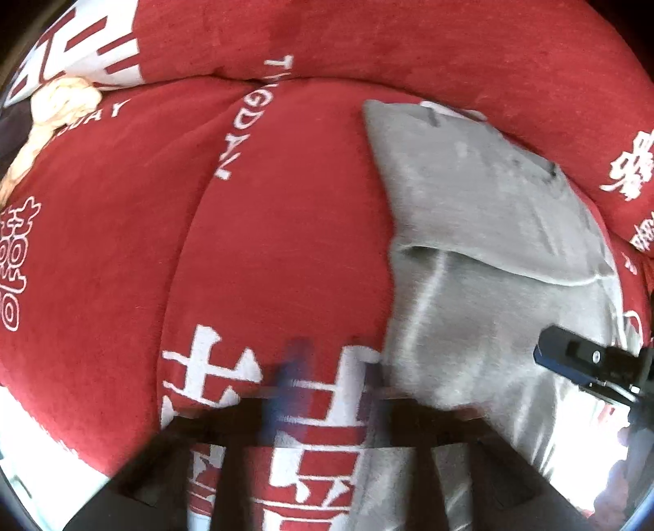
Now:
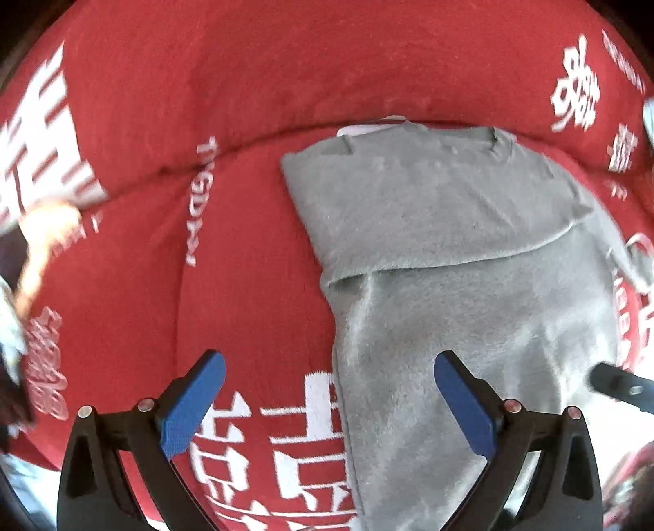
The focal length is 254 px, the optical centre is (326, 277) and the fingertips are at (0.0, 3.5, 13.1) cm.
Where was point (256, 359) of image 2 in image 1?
[283, 312]
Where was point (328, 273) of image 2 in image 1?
[408, 236]
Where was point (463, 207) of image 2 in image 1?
[525, 223]
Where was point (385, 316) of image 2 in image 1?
[446, 303]
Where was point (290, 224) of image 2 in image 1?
[362, 171]
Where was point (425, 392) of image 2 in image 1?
[463, 395]
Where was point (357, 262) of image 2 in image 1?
[439, 235]
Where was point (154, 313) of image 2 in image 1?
[158, 221]
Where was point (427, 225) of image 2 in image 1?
[497, 225]
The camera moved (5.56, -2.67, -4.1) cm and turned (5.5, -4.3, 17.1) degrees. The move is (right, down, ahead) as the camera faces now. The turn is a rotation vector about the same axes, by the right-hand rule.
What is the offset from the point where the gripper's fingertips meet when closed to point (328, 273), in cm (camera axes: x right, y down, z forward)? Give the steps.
In image 1: (408, 236)
Lens distortion: small
Without the rotation = (408, 236) rotated by (-5.5, 4.3, -17.1) degrees = (415, 234)
Disparity in x = 415 - 328 = 87 px
Pixels from centre = 415 - 326 = 89 px
Depth = (focal length × move right - pixels from centre × move ahead) / disparity = (254 × 5.56 - 89 × (-4.1)) / 87 = (1412.24 - (-364.9)) / 87 = 1777.14 / 87 = 20.4 cm
Right of the camera = (x - centre x) × depth / focal length = (328 - 326) × 20.4 / 254 = 0.2 cm
Down from the camera = (y - centre y) × depth / focal length = (273 - 277) × 20.4 / 254 = -0.3 cm
Offset = (right, down, depth) - fingertips = (0.2, -0.3, 20.4) - (0.0, 3.5, 13.1) = (0.2, -3.8, 7.3) cm
Is that point where the fingertips would close? no
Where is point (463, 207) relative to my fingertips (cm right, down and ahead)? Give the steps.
In image 1: (525, 223)
Lens distortion: too large to triangulate
Depth ≈ 23.8 cm
Right of the camera ≈ 14.7 cm
Down from the camera ≈ -7.6 cm
Offset = (right, down, depth) - fingertips = (14.7, -7.6, 23.8) - (0.0, 3.5, 13.1) = (14.7, -11.1, 10.7) cm
Is that point where the fingertips would close? no
